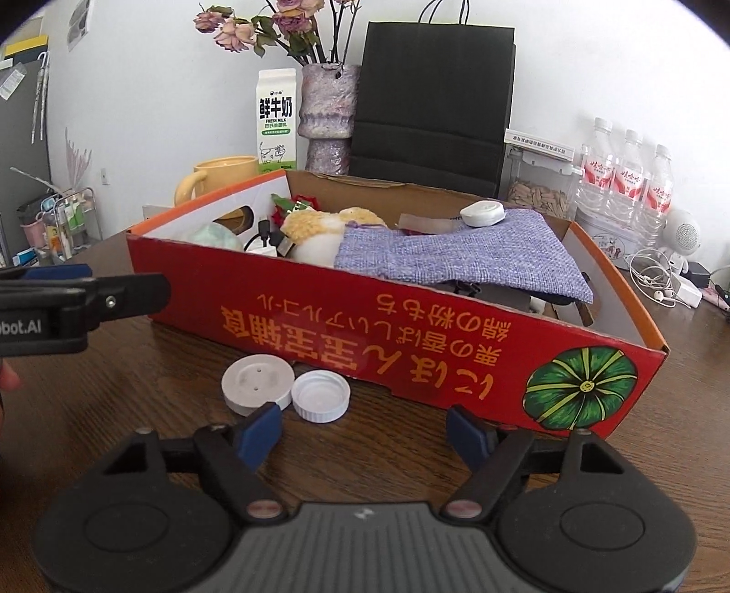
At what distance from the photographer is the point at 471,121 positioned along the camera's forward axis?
427mm

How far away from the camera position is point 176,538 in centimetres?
4.2

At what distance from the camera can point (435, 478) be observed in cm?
14.4

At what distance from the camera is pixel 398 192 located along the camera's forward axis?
1.096 ft

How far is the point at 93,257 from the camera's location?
0.323 metres

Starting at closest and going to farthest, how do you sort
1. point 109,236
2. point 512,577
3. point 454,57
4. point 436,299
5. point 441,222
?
point 512,577
point 436,299
point 441,222
point 454,57
point 109,236

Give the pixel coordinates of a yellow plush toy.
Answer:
(320,224)

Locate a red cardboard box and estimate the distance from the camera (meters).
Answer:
(365,329), 0.159 meters

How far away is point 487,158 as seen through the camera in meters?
0.446

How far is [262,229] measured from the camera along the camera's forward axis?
0.245 meters

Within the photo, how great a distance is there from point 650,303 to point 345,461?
429 millimetres

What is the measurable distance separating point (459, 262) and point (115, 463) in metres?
0.155

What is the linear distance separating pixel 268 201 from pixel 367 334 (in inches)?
9.61

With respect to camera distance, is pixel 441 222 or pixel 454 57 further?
pixel 454 57

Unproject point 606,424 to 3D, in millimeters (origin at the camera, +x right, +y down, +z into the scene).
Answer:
(131, 52, 146)

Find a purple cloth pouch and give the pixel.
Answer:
(456, 260)

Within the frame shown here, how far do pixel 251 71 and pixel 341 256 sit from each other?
79.4 centimetres

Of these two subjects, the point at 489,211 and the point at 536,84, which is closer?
the point at 489,211

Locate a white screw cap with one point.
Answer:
(320, 395)

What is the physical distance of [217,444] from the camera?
0.078 m

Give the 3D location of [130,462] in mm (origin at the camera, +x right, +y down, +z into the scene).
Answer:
(-62, 35, 69)

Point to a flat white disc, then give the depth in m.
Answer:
(258, 386), 0.172 m
